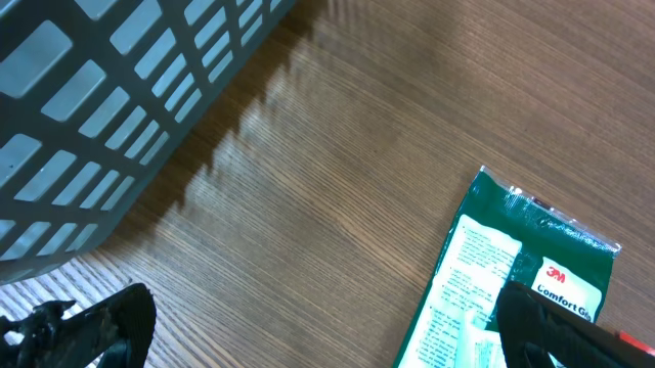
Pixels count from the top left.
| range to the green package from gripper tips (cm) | 22.7 |
